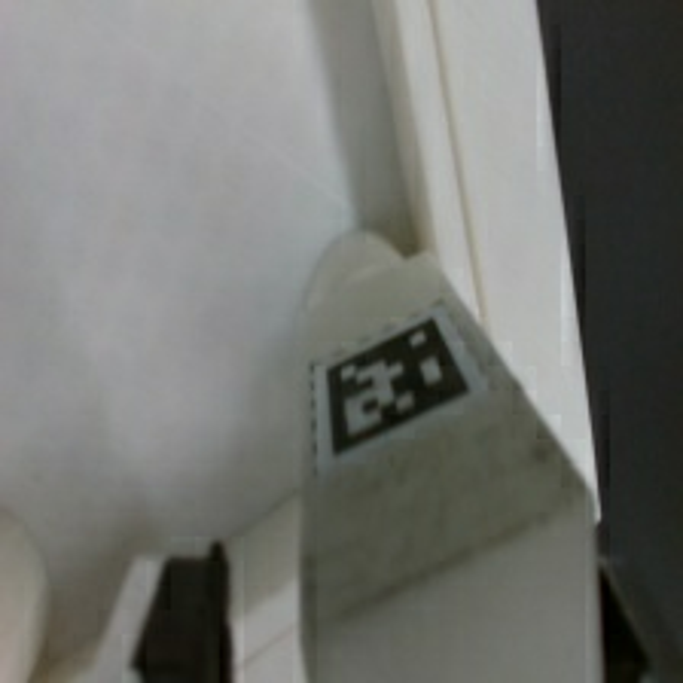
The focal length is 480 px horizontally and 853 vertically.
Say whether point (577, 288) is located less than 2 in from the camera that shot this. no
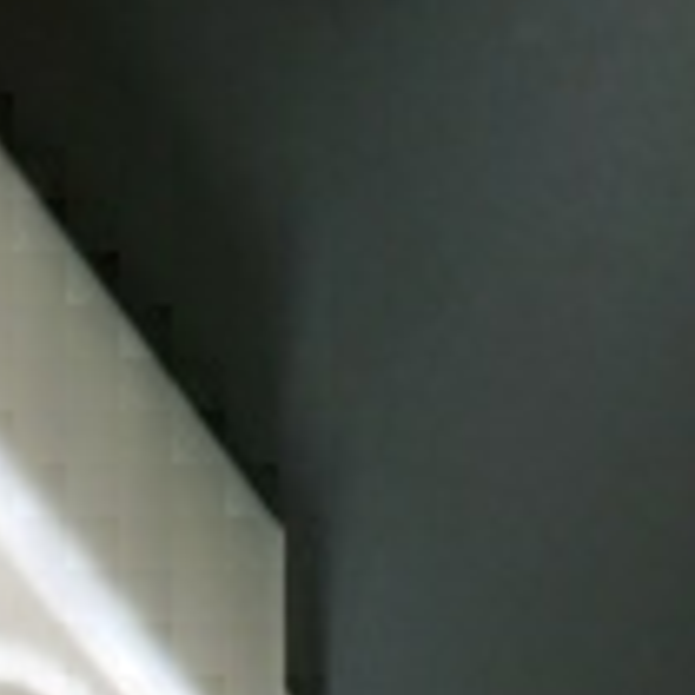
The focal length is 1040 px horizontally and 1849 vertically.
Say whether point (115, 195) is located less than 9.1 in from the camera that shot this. yes
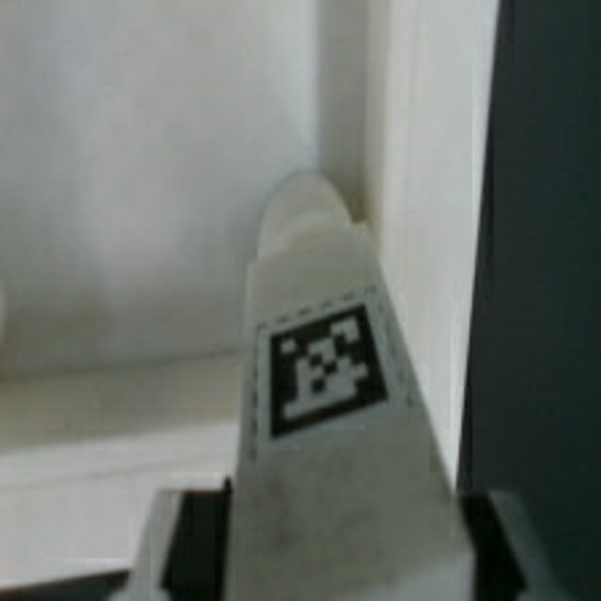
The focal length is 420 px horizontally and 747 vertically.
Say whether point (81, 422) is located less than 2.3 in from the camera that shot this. no
